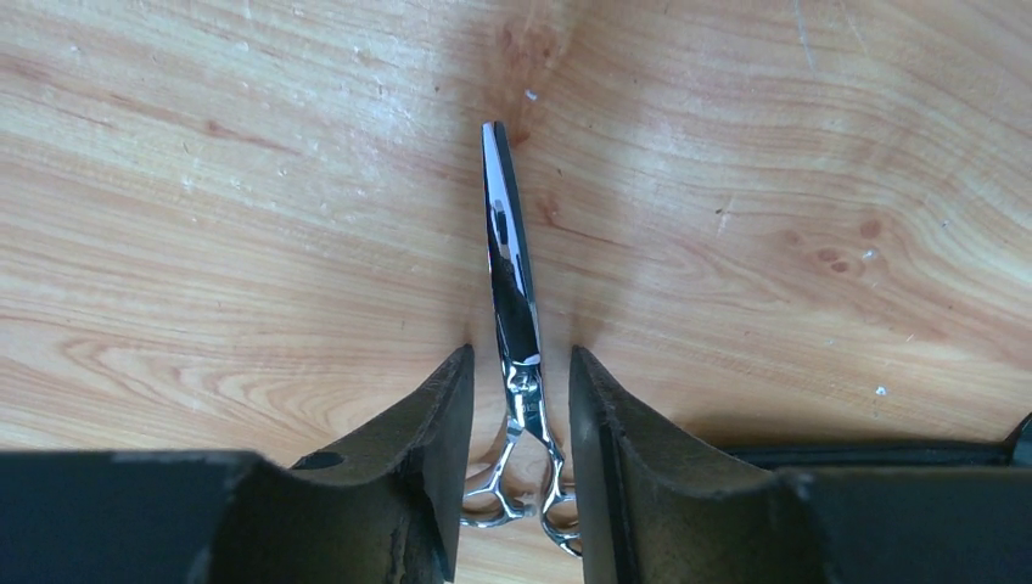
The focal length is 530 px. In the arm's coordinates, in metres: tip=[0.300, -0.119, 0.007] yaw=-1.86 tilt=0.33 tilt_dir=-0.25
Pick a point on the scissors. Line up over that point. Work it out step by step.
Scissors: at (506, 237)
Spot straight below the gripper: (520, 358)
Error right in the image ≈ -0.003 m
Error up in the image ≈ 0.040 m
Image right, in the arm's axes = (cos(yaw), sin(yaw)) = (cos(-1.86), sin(-1.86)) = (-0.285, -0.958)
Image up, in the arm's axes = (-sin(yaw), cos(yaw)) = (0.958, -0.285)
Move = error right × image right + error up × image up = -0.003 × (-0.285, -0.958) + 0.040 × (0.958, -0.285) = (0.039, -0.009) m
New position = tip + move = (0.300, -0.119) + (0.039, -0.009) = (0.339, -0.128) m
Distance to move = √(0.039² + (-0.009)²) = 0.040 m
Already lined up (within 0.02 m)? 0.040 ≥ 0.02, so no
